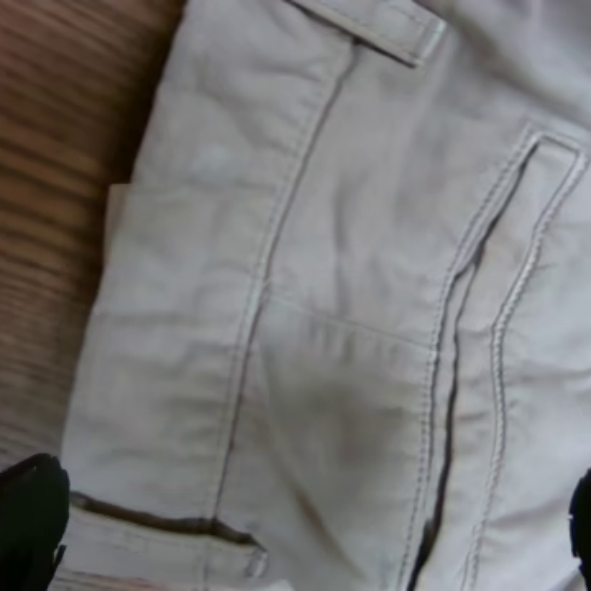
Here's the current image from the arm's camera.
- What's the depth of the beige cloth at pixel (x=476, y=276) in this frame? A rough figure will do.
- 19 cm
- Is the beige cloth at pixel (x=476, y=276) sitting left or right of the fingertips?
- right
